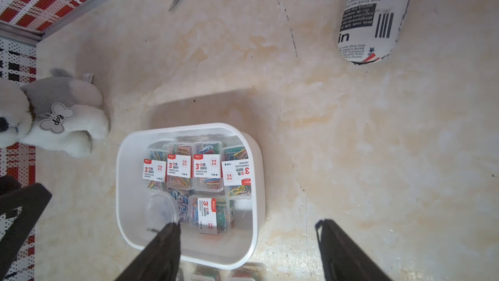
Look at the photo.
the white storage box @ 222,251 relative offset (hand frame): Left: 3.4 cm; down: 17.5 cm; forward: 10.7 cm
